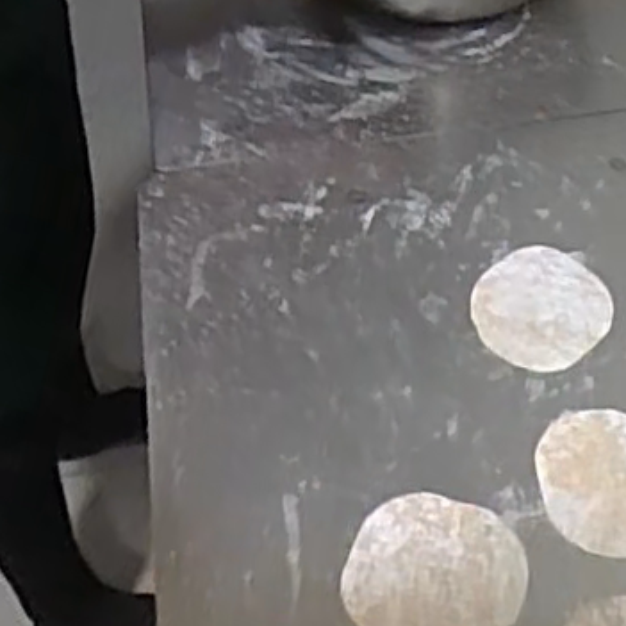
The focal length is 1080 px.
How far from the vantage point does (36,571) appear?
1.209 metres

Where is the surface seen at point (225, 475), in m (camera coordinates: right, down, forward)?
(-0.045, 0.085, 0.586)

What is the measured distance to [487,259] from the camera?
2.166ft

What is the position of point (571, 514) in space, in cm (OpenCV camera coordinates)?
(13.4, 10.4, 55.9)

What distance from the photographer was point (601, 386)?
60.2 centimetres

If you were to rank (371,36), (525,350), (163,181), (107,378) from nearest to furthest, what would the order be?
(525,350), (163,181), (371,36), (107,378)

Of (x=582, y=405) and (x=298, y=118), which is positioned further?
(x=298, y=118)

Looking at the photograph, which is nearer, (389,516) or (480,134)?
(389,516)

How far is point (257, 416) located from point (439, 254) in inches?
6.07

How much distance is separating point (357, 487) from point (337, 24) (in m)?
0.404

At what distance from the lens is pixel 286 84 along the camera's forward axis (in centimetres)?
77.8

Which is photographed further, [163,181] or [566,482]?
[163,181]

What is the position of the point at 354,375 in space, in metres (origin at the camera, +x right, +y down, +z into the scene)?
(0.024, 0.034, 0.613)

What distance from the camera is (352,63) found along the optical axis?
78.3cm

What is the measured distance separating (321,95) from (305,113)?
0.023 meters

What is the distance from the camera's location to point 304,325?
0.636 metres

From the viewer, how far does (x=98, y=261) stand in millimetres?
1504

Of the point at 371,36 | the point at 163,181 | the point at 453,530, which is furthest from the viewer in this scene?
the point at 371,36

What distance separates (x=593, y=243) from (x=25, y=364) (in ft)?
1.716

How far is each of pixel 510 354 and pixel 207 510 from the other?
190mm

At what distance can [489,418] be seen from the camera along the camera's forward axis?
59.3 centimetres

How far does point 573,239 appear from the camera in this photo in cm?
66.6

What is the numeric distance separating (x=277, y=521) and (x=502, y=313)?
0.597ft
